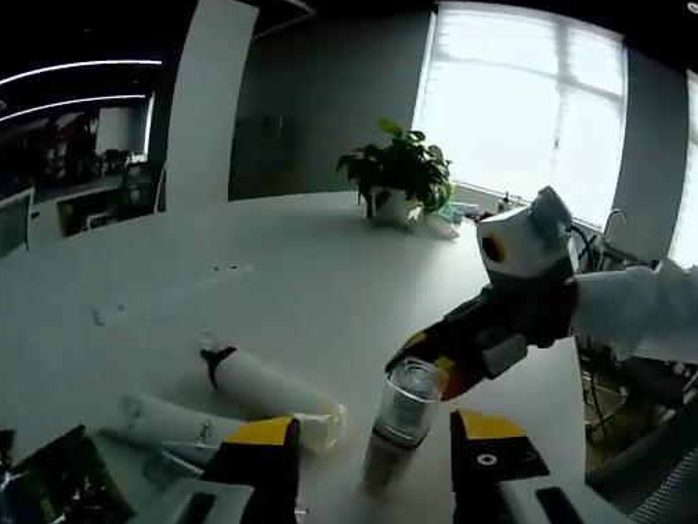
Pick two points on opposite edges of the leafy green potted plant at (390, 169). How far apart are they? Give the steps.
Real span: about 30.8 cm
Edges: (368, 145), (431, 212)
Span in pixels = sqrt((431 - 368)^2 + (212 - 145)^2) = 92 px
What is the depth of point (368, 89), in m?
2.342
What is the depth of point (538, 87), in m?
1.712
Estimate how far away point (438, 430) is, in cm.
24.8
